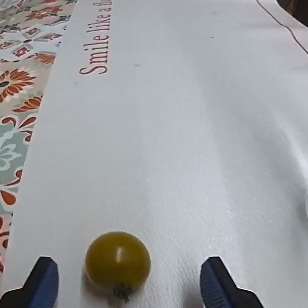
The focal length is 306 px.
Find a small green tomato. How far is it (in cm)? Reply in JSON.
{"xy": [118, 260], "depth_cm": 11.8}
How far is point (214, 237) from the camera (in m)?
0.147
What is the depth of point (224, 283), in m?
0.098
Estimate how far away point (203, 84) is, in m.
0.227
